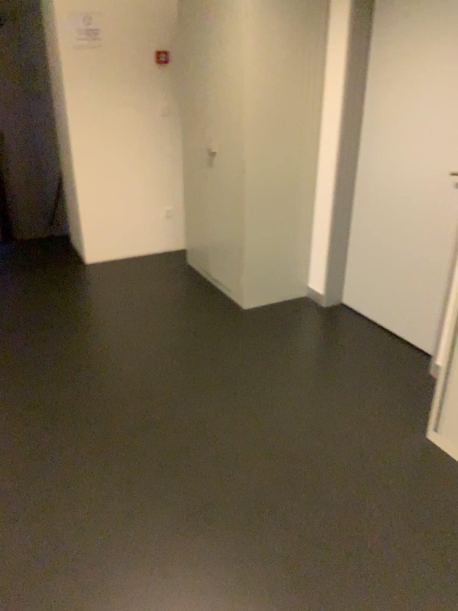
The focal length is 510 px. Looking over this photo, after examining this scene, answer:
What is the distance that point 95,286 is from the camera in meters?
3.72

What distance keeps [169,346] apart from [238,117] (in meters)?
1.38

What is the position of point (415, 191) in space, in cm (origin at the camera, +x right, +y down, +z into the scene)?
(100, -58, 275)

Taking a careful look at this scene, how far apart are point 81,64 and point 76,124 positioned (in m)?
0.40

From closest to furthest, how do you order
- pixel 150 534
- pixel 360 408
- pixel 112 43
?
1. pixel 150 534
2. pixel 360 408
3. pixel 112 43

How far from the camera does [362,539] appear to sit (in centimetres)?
174

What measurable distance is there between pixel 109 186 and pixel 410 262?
2356 millimetres

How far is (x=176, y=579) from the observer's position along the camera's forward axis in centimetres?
160

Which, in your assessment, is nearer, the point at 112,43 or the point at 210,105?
the point at 210,105

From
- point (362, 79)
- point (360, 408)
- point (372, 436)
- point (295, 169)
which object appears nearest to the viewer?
point (372, 436)

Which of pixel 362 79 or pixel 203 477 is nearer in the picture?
pixel 203 477

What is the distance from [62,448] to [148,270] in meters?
2.10

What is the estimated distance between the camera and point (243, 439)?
2.21 meters

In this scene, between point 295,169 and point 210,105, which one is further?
point 210,105

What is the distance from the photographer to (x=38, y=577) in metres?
1.60

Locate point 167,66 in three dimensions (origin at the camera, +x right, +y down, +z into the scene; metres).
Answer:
(-0.46, -1.74, 3.86)

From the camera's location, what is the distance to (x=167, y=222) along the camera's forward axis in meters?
4.36

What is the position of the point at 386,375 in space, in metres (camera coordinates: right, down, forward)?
(0.83, 0.40, 2.68)

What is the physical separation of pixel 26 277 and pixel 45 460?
211 cm

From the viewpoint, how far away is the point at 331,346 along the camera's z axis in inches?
116

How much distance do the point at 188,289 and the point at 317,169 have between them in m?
1.22

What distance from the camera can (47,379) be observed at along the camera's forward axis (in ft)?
8.55

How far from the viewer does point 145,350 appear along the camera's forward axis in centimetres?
288
